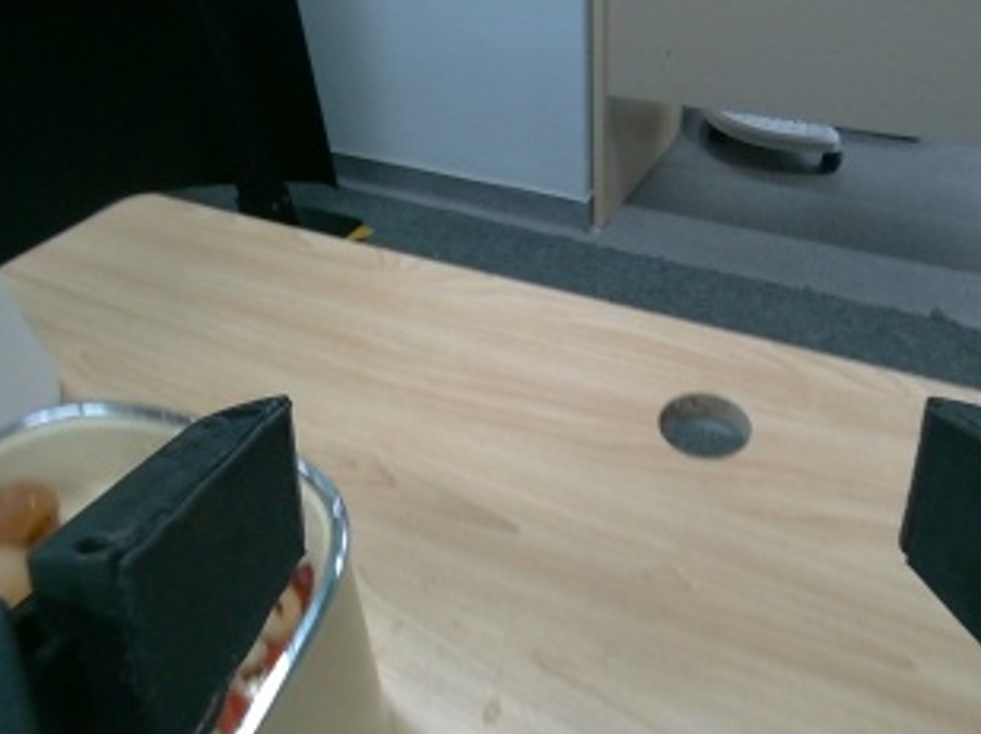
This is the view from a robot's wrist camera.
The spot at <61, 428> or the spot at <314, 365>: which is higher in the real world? the spot at <61, 428>
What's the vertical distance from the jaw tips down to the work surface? 0.195 meters
